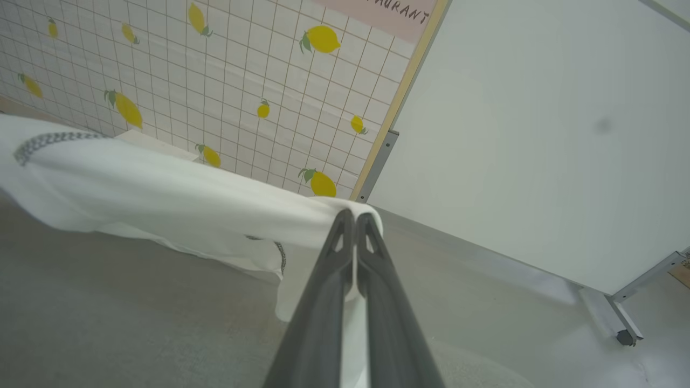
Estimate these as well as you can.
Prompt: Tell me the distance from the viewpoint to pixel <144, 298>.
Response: 10.0 in

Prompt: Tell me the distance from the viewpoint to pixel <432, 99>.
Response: 28.3 in

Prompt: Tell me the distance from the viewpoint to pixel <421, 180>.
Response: 34.2 in

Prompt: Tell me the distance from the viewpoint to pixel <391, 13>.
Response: 20.2 in

